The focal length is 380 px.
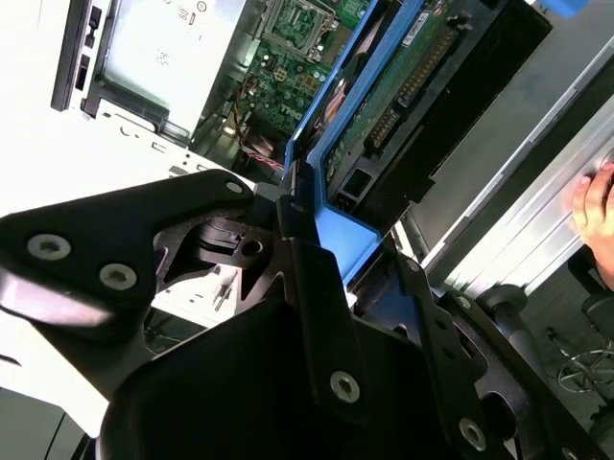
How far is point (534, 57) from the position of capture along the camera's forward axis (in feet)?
1.209

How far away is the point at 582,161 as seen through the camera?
18.78 inches

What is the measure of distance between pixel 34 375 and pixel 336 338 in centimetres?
5.7

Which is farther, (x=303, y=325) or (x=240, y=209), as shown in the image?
(x=240, y=209)

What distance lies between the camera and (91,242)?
71 mm

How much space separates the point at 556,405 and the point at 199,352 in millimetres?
88

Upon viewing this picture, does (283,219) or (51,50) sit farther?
(51,50)

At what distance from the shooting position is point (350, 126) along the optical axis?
0.150 metres

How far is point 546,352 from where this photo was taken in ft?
5.813

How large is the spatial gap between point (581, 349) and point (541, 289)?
0.430 m

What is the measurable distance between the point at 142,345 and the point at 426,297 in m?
0.078

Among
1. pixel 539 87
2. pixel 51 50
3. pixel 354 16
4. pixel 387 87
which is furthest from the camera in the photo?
pixel 354 16

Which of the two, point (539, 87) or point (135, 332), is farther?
point (539, 87)

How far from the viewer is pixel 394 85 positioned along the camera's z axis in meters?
0.126

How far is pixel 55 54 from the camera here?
0.263 meters

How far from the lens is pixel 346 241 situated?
0.449 ft

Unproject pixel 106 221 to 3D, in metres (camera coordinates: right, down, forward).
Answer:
(-0.040, -0.001, 0.077)

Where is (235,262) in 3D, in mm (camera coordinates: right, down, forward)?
(-21, 10, 111)

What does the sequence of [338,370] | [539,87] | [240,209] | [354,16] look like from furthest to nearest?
[354,16]
[539,87]
[240,209]
[338,370]

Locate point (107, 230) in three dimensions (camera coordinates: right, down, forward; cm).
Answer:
(-3.9, 0.0, 7.5)

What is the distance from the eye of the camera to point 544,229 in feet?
1.730

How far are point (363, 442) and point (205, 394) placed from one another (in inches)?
1.11

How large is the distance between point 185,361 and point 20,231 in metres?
0.037
